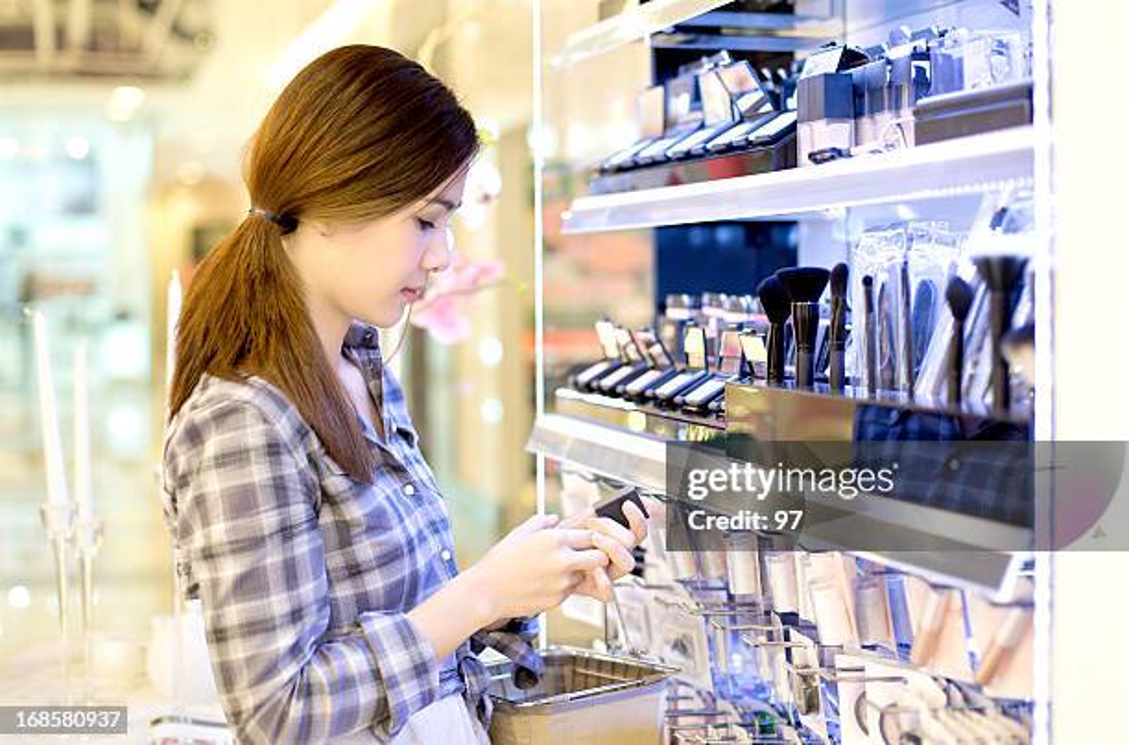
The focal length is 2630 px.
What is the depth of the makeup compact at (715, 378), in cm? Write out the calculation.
Opposite edges: (740, 332), (687, 411)
Real span parallel to the image plane: about 8.0 cm
Apparent span = sqrt((740 - 687)^2 + (411 - 332)^2) = 95 px
Depth = focal length * real span / apparent span = 2630 * 8.0 / 95 = 221.5 cm
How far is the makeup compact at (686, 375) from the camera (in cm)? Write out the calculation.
Opposite edges: (702, 327), (661, 406)
Real span parallel to the image plane: about 7.8 cm
Apparent span = sqrt((702 - 661)^2 + (406 - 327)^2) = 89 px
Depth = focal length * real span / apparent span = 2630 * 7.8 / 89 = 230.5 cm
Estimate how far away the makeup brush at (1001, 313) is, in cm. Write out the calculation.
Opposite edges: (1000, 254), (1000, 413)
Real span parallel to the image plane: about 10.8 cm
Apparent span = 413 - 254 = 159 px
Depth = focal length * real span / apparent span = 2630 * 10.8 / 159 = 178.6 cm
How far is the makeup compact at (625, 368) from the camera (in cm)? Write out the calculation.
Opposite edges: (629, 330), (604, 394)
Real span parallel to the image plane: about 6.5 cm
Apparent span = sqrt((629 - 604)^2 + (394 - 330)^2) = 69 px
Depth = focal length * real span / apparent span = 2630 * 6.5 / 69 = 247.8 cm
